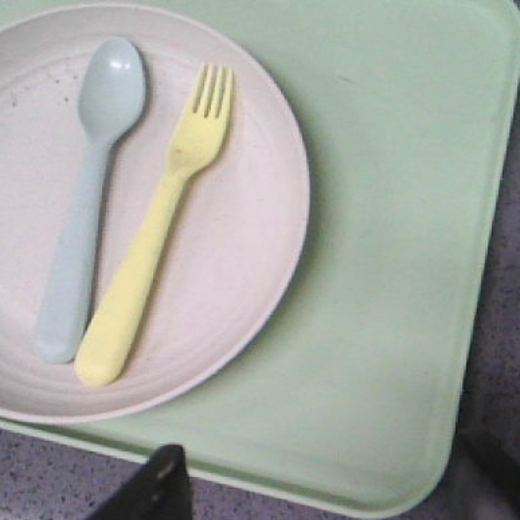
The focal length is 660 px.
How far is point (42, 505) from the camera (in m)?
0.291
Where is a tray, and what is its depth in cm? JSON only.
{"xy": [331, 415], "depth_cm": 29.4}
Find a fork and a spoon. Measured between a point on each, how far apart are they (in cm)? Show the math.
Fork: at (196, 140), depth ≈ 32.3 cm
Spoon: at (113, 83), depth ≈ 32.7 cm
Offset in the image plane ≈ 5.0 cm
Depth offset = 32.7 - 32.3 = 0.4 cm
Distance = √(offset in the image plane² + depth offset²) = √(5.0² + 0.4²) = 5.0 cm
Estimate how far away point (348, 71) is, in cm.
33.7
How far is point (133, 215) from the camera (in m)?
0.318
